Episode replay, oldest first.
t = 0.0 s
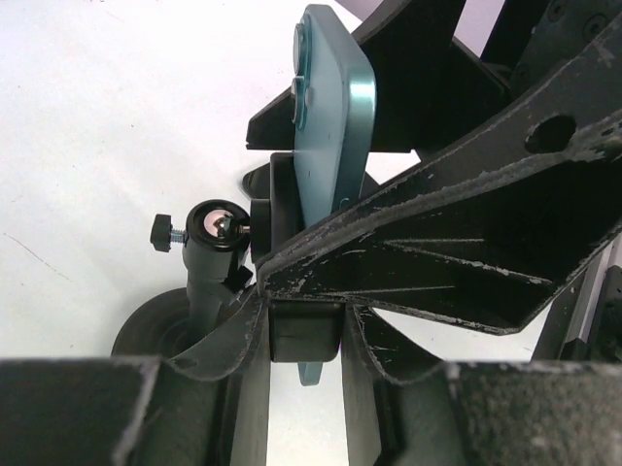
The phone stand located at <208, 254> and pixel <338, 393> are 15.4 cm apart.
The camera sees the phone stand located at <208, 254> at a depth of 18.9 cm.
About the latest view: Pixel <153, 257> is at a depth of 32.1 cm.
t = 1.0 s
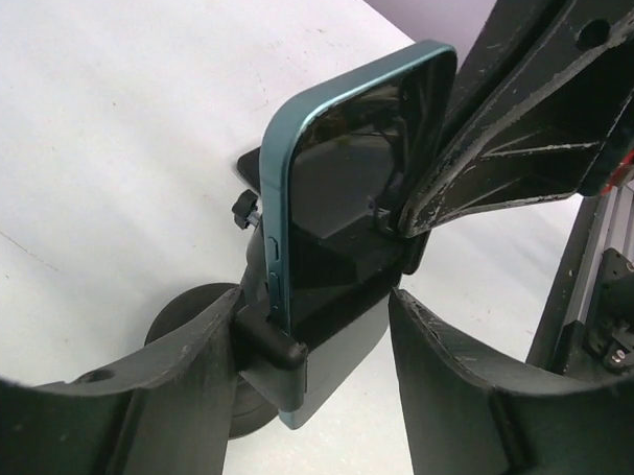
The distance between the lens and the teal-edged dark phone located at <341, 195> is 11.6 cm.
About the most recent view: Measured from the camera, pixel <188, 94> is 43.3 cm away.
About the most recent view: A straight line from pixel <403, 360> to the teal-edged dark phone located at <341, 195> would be 5.2 cm long.
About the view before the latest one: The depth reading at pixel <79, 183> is 33.7 cm.
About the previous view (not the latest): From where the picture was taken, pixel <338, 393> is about 4.6 cm away.
